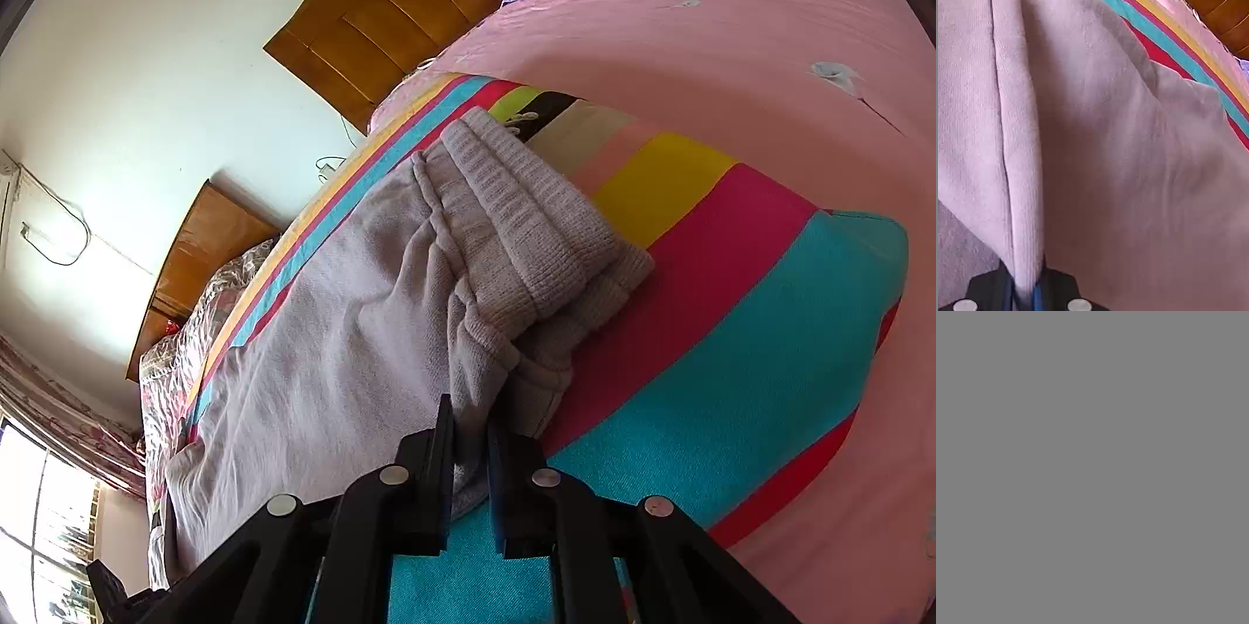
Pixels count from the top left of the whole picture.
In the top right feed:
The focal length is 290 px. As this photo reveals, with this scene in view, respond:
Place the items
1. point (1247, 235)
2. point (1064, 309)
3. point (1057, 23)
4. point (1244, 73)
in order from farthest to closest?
point (1244, 73) > point (1247, 235) > point (1057, 23) > point (1064, 309)

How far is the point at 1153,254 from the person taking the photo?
174 millimetres

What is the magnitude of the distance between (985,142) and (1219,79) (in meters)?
0.523

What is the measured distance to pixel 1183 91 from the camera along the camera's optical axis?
29.3 centimetres

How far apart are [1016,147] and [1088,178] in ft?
0.192

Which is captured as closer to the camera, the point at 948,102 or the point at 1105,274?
the point at 948,102

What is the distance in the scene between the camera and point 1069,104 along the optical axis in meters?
0.156

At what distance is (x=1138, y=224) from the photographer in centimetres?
17.3

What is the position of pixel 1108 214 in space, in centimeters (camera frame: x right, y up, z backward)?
(0.9, -3.2, -15.9)

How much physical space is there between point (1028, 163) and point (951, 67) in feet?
0.187

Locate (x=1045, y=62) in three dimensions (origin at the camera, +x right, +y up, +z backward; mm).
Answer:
(-25, 51, -153)

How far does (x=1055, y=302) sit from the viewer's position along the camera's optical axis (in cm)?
8.0

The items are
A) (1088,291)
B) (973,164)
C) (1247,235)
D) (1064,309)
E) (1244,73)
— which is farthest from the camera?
(1244,73)

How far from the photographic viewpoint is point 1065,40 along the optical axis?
0.541ft

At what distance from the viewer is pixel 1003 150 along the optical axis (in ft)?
0.340

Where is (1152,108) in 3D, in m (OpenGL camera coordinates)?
(0.042, 0.033, -0.201)

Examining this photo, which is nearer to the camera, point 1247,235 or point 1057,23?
point 1057,23

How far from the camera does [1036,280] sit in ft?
0.300

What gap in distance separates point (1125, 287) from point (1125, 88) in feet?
0.391

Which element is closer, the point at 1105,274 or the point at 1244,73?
the point at 1105,274

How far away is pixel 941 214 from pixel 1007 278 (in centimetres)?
3.9

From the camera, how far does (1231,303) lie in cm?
21.9

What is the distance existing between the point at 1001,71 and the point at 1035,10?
0.065m
